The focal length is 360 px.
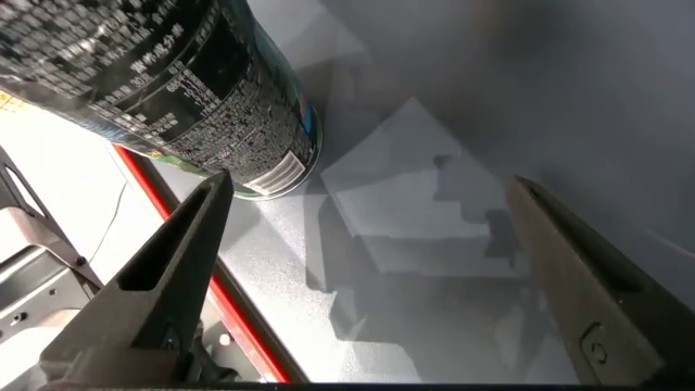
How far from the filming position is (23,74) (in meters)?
0.064

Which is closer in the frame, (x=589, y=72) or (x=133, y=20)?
(x=133, y=20)

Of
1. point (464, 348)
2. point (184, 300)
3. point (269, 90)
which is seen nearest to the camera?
point (184, 300)

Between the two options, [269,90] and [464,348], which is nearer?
[269,90]

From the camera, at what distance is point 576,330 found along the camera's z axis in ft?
0.281

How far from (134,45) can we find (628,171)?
224mm

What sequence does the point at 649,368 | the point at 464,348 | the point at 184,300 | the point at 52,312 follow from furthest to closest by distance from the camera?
the point at 52,312
the point at 464,348
the point at 184,300
the point at 649,368

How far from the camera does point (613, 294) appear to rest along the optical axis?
0.074 m

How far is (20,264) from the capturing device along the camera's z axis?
0.335m

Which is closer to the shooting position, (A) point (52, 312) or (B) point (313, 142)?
(B) point (313, 142)

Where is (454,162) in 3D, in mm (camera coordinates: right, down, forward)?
(60, -18, 196)

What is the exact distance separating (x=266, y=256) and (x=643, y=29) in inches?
9.69

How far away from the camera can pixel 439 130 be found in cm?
20.1

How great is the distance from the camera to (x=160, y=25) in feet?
0.231

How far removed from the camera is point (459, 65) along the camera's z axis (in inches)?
8.14

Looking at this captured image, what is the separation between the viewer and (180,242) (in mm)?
92

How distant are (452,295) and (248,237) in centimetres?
11.5

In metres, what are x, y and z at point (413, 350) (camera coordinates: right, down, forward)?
(0.034, 0.079, 0.180)

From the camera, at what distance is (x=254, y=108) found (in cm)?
11.4

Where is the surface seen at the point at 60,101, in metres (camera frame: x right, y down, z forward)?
(-0.059, -0.019, 0.073)

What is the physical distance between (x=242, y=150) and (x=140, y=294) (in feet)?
0.204

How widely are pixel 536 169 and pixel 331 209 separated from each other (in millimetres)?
113

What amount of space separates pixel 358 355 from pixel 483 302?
7.0 centimetres
